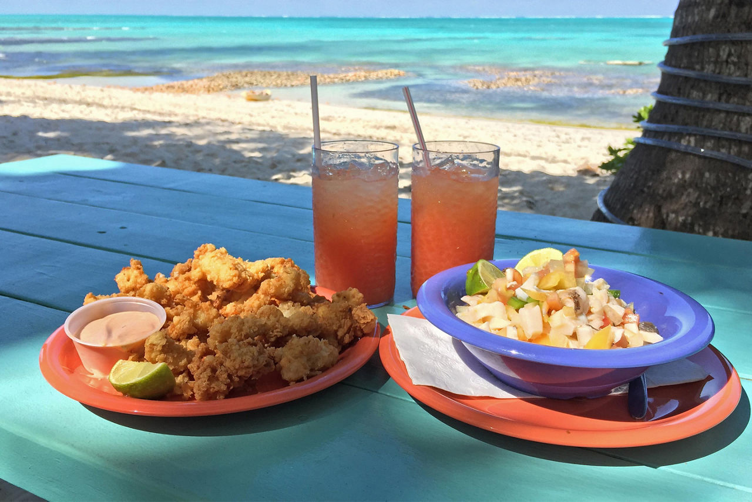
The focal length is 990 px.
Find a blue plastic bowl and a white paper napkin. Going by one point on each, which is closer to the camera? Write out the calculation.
Blue plastic bowl: pixel (572, 361), depth ≈ 61.9 cm
White paper napkin: pixel (475, 377), depth ≈ 69.5 cm
Compare the depths: 61.9 < 69.5
Closer: blue plastic bowl
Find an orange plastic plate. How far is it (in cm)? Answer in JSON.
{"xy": [587, 413], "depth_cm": 65.8}
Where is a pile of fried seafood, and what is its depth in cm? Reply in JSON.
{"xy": [241, 323], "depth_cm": 69.5}
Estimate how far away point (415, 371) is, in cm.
68.7
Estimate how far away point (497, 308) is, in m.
0.688
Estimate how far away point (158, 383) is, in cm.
66.1
